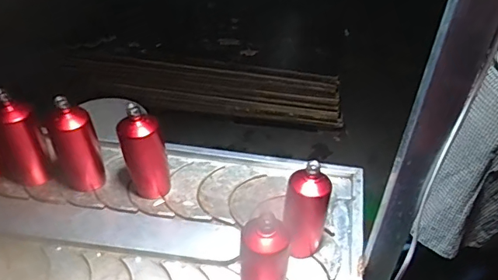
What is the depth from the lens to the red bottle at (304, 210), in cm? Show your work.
Opposite edges: (315, 160), (297, 258)
True size across the line of sight ≈ 18.6 cm
Size in the image = √((315 − 297)² + (258 − 160)²) = 100 px
Focal length ≈ 460 px
Distance from the camera = focal length × true size ÷ size in the image = 460 × 18.6 ÷ 100 = 85.6 cm
